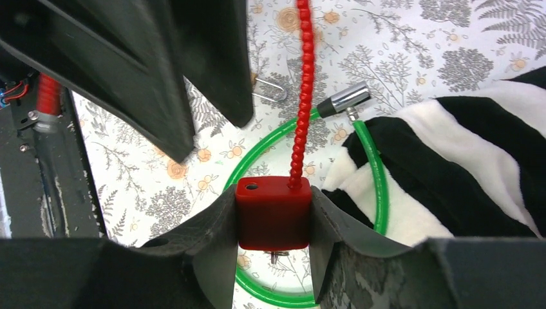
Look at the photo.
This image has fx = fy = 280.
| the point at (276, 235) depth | 125 mm. |
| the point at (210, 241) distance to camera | 77 mm. |
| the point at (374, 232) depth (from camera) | 86 mm. |
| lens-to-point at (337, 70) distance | 359 mm. |
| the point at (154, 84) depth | 98 mm. |
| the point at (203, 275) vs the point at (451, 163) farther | The point at (451, 163). |
